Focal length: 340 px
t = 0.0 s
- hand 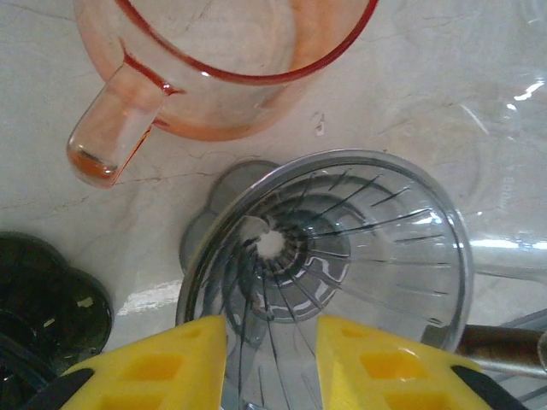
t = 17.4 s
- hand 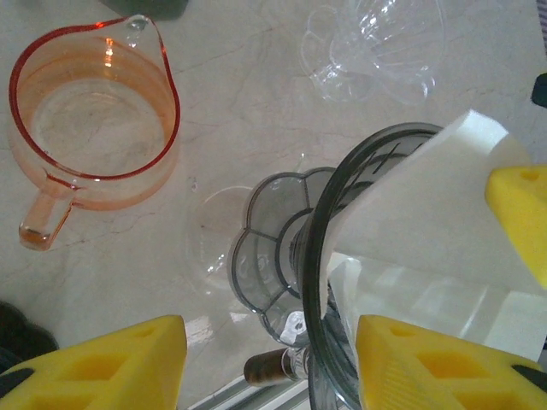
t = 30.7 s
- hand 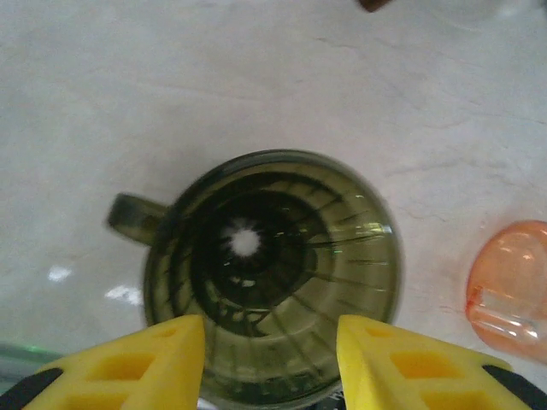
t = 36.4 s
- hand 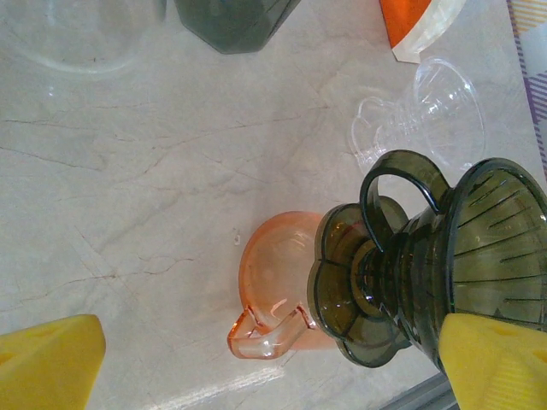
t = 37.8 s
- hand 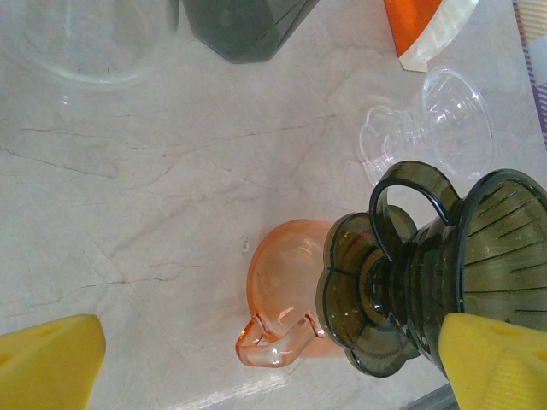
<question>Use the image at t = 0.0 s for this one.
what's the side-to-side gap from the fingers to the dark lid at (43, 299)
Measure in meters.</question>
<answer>0.101 m to the left</answer>
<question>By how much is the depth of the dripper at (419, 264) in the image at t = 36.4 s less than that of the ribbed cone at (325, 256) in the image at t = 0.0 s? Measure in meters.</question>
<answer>0.050 m</answer>
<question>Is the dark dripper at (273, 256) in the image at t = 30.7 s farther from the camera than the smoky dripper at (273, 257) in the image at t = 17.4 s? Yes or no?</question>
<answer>yes</answer>
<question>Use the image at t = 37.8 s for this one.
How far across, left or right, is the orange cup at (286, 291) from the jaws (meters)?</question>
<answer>0.014 m to the right</answer>
